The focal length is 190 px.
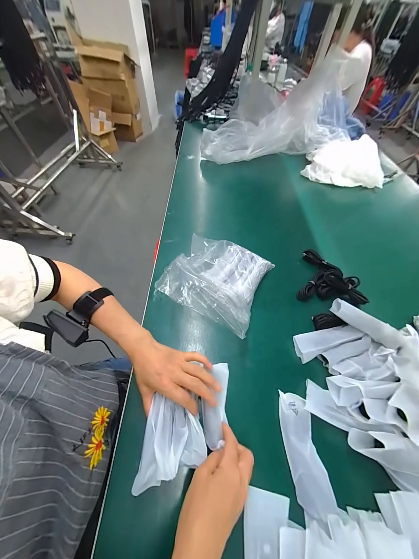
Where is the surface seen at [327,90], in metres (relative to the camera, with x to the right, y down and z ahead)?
(0.447, -0.713, 0.719)

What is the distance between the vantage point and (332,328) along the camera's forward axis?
1.372ft

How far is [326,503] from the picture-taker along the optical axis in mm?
256

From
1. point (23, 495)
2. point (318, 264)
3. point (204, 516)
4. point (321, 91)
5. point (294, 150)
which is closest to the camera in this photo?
point (23, 495)

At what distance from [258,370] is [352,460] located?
0.202 m

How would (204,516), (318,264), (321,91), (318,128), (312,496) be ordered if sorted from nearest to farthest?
(204,516) → (312,496) → (318,264) → (321,91) → (318,128)

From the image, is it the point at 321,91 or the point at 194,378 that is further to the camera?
the point at 321,91

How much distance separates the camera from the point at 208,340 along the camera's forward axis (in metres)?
0.404

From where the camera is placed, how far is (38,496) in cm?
20.0

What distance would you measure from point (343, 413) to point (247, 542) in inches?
8.72

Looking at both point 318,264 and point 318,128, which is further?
point 318,128

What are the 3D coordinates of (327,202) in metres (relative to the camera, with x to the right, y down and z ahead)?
(0.522, -0.339, 0.842)

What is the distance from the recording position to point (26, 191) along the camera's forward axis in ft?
5.022

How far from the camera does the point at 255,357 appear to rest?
392 mm

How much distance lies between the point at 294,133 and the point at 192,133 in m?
0.549

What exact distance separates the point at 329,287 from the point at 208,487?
0.432 metres

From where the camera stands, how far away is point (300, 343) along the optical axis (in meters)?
0.384

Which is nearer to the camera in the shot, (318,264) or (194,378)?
(194,378)

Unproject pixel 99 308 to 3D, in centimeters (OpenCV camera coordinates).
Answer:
(-19.2, 5.0, 33.1)

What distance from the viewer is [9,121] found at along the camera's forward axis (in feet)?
5.114

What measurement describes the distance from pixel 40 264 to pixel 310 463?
0.511 metres

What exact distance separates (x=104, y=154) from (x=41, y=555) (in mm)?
2817

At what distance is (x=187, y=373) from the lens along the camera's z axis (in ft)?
1.001
